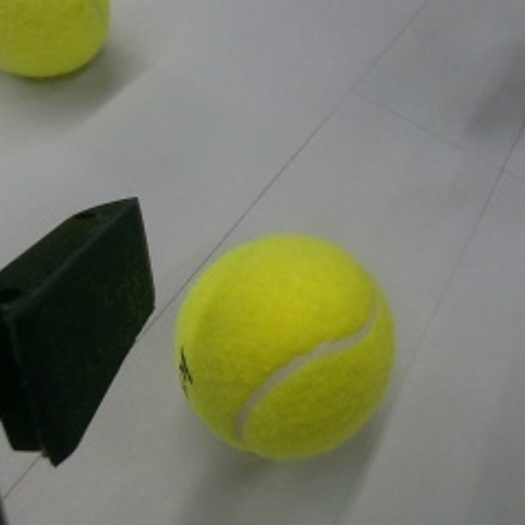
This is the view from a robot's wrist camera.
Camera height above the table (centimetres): 17.4
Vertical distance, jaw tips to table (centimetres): 8.6
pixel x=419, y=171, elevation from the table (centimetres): 0.0
